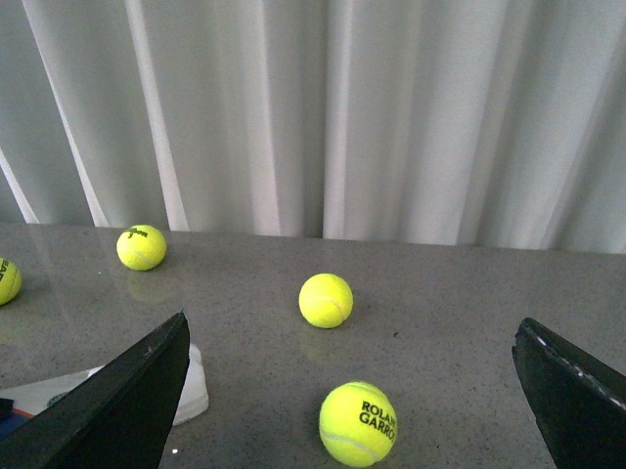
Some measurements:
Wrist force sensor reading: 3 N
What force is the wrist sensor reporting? The wrist sensor is reporting a force of 3 N.
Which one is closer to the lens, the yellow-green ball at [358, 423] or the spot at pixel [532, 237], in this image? the yellow-green ball at [358, 423]
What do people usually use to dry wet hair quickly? A hair dryer
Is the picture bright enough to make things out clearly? Yes, it's well lit.
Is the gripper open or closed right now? The gripper is open, with its two dark fingers wide apart.
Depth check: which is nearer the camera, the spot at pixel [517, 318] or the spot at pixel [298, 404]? the spot at pixel [298, 404]
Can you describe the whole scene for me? Several yellow-green tennis balls are spread out on a dark grey surface, with a pale curtain hanging behind it. A mostly white object with some blue and black parts lies at the lower left, partly hidden by a dark gripper finger. Another gripper finger shows at the right edge.
